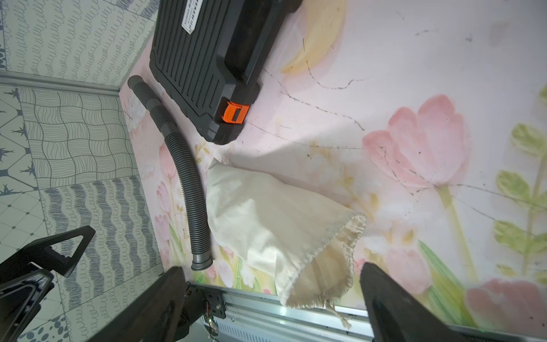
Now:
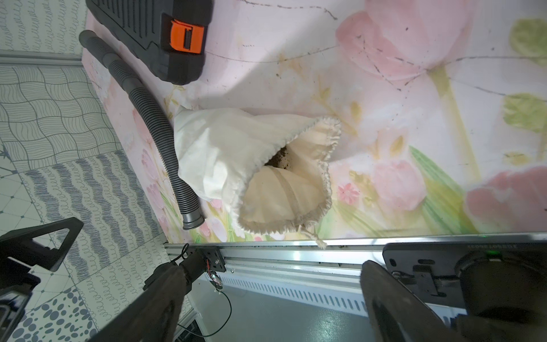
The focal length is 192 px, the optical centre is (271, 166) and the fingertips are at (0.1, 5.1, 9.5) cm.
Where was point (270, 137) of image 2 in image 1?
[316, 232]
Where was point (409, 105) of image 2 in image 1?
[420, 208]
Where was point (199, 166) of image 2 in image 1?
[240, 231]
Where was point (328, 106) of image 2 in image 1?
[350, 191]
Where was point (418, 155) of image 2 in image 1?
[426, 248]
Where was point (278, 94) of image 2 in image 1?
[307, 170]
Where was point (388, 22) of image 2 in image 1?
[405, 144]
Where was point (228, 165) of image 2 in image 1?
[283, 254]
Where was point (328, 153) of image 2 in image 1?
[354, 240]
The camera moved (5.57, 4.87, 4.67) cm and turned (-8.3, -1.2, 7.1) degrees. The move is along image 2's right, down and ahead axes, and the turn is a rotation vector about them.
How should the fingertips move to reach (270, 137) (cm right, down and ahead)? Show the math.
Same point in image 1: (316, 232)
Lens distortion: small, but non-square pixels can throw off triangulation
Estimated depth: about 15.2 cm
Right of the camera = (x - centre x) * depth / focal length = (270 - 271) * 15.2 / 192 = -0.1 cm
Down from the camera = (y - centre y) * depth / focal length = (137 - 166) * 15.2 / 192 = -2.3 cm
Offset = (right, down, depth) - fingertips = (-0.1, -2.3, 15.2) - (0.1, 5.1, 9.5) = (-0.2, -7.4, 5.7) cm
If I closed now, would that point be between the fingertips? no
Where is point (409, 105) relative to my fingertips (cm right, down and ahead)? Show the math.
Same point in image 1: (420, 208)
Lens distortion: small, but non-square pixels can throw off triangulation
Estimated depth: about 19.7 cm
Right of the camera: about 14.3 cm
Down from the camera: about -5.9 cm
Offset = (right, down, depth) - fingertips = (14.3, -5.9, 19.7) - (0.1, 5.1, 9.5) = (14.2, -11.0, 10.2) cm
If I closed now, would that point be between the fingertips? no
